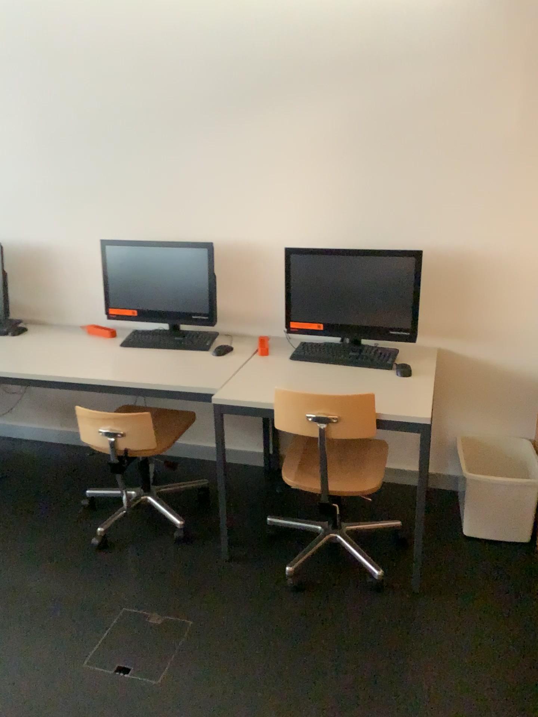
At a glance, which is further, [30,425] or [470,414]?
[30,425]

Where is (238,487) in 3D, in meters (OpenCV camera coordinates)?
(-0.15, 0.68, 2.97)

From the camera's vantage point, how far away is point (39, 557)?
251cm

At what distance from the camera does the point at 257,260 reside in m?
2.89

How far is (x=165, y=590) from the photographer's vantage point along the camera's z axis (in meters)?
2.31

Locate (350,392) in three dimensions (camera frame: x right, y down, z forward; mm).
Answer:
(302, 152, 2201)

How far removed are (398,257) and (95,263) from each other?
1.59 metres

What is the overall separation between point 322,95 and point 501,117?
2.43ft

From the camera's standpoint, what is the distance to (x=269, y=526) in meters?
2.64

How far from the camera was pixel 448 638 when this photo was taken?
204 cm

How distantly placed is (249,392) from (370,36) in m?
1.54

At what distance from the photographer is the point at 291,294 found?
8.71ft

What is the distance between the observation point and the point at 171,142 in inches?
111

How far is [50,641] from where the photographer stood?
207 cm

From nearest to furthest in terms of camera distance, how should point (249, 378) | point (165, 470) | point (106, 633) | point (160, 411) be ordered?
point (106, 633)
point (249, 378)
point (160, 411)
point (165, 470)

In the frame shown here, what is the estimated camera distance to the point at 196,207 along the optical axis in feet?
9.50

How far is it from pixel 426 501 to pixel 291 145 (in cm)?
175

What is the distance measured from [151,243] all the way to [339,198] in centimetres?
95

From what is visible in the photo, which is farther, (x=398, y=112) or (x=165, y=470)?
(x=165, y=470)

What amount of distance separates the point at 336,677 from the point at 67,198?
2488 mm

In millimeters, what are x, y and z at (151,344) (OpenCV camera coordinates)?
(-567, -30, 2922)

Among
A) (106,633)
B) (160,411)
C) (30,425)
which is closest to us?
(106,633)

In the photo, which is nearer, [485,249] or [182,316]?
[485,249]
